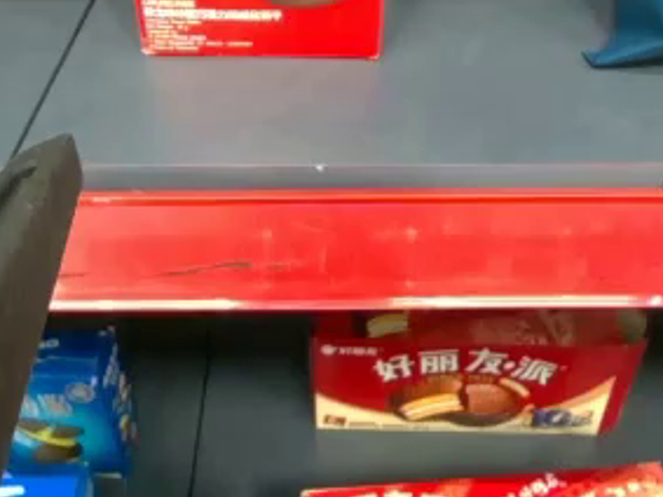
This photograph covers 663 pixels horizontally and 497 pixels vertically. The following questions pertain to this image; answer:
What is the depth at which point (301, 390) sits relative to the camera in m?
0.692

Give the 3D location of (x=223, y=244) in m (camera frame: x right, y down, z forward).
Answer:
(-0.036, -0.002, 0.262)

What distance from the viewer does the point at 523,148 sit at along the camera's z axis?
27.5 centimetres

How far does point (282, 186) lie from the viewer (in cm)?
27.0

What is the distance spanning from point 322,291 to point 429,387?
0.398 metres

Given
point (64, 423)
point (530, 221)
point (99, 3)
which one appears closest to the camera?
point (530, 221)

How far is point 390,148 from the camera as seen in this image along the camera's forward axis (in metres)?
0.276

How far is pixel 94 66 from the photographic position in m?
0.323

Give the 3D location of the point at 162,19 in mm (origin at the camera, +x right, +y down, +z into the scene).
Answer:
(-74, -101, 331)

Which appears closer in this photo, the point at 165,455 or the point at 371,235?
the point at 371,235

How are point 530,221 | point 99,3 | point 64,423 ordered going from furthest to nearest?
point 64,423, point 99,3, point 530,221

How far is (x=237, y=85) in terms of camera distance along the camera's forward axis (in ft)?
1.023

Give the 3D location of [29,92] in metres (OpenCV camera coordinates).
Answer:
(-0.122, -0.063, 0.306)

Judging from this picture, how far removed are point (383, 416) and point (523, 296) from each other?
419 mm

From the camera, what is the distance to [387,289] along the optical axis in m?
0.267

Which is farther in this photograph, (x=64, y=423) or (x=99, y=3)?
(x=64, y=423)

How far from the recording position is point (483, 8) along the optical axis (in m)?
0.361

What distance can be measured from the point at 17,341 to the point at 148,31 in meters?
0.260

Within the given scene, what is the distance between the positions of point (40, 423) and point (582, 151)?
46.3 centimetres

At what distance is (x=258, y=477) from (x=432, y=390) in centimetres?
15.8

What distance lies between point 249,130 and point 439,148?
2.79 inches

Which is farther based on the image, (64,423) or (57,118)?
(64,423)

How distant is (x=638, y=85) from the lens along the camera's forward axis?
0.305m
